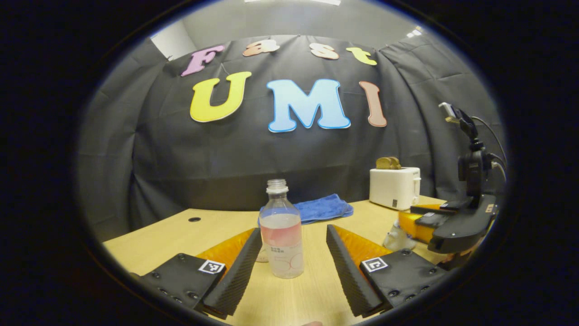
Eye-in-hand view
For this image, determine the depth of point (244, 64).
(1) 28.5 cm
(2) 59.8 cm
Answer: 2
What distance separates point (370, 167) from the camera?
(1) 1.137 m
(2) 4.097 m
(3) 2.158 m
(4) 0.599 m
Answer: 4
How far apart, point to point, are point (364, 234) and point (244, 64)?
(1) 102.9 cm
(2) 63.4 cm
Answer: 1
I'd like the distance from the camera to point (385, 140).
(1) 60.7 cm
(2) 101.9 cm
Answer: 1
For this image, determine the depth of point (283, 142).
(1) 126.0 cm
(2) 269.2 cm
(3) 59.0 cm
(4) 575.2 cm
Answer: 3
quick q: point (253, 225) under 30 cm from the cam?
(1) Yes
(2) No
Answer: 2
